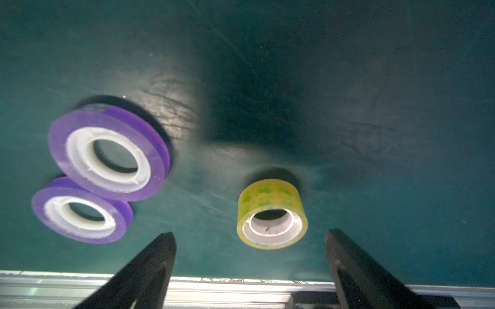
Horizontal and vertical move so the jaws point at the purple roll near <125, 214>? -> left: 8.1cm and up: 0.1cm
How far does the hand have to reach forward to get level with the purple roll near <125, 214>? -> around 2.1cm
